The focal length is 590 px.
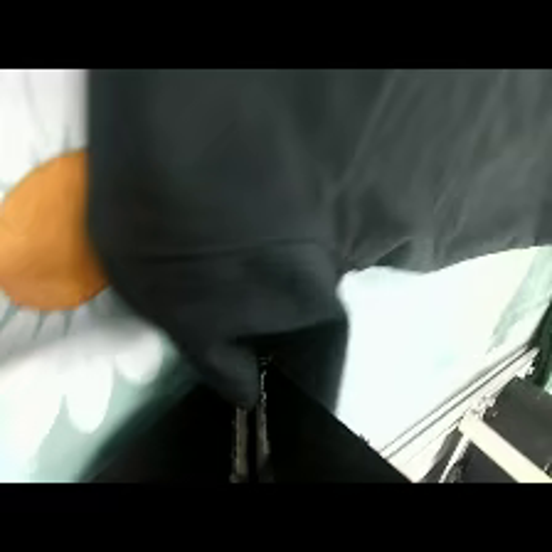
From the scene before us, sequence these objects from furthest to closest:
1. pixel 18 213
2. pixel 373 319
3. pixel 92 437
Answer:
1. pixel 373 319
2. pixel 92 437
3. pixel 18 213

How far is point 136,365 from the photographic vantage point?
18.1cm

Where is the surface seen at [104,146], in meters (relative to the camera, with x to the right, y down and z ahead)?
(-0.035, -0.032, 0.137)

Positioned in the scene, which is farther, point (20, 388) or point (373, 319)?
point (373, 319)

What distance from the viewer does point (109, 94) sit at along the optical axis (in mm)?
131

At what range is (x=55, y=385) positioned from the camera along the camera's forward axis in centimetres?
16.0

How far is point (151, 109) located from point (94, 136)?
1.5 centimetres

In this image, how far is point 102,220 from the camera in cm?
14.6

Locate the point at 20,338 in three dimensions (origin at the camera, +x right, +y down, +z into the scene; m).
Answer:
(-0.058, 0.013, 0.145)

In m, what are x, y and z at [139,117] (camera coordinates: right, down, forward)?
(-0.028, -0.040, 0.139)

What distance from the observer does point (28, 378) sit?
0.152 m

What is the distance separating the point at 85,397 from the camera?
17.1 centimetres

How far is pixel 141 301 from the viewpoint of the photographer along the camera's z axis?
16.9 cm

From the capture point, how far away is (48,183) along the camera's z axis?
0.428ft

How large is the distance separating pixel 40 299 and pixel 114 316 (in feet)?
0.083

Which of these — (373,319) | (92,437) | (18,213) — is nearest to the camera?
(18,213)

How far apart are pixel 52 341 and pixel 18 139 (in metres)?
0.055

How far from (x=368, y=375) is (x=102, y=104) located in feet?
0.802

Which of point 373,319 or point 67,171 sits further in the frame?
point 373,319

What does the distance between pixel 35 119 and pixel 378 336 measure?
23.6cm

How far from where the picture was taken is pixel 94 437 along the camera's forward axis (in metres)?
0.181

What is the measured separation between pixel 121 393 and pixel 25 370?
0.038m

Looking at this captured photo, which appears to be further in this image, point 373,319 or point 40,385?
point 373,319
